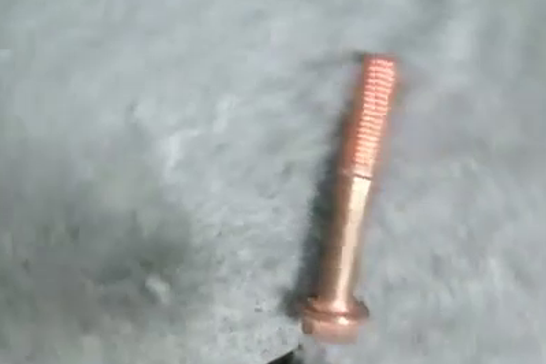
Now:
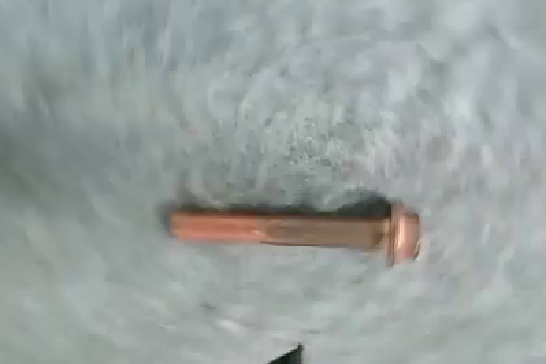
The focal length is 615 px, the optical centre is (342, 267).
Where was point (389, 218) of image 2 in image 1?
moved
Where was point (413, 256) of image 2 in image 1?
moved
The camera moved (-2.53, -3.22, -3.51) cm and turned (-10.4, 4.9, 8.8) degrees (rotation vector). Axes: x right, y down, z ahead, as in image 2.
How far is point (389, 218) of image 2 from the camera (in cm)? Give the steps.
In image 1: it moved, so can't triangulate
Estimated depth ≈ 18.7 cm
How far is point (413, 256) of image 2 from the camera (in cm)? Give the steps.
In image 1: it moved, so can't triangulate
Estimated depth ≈ 19.6 cm
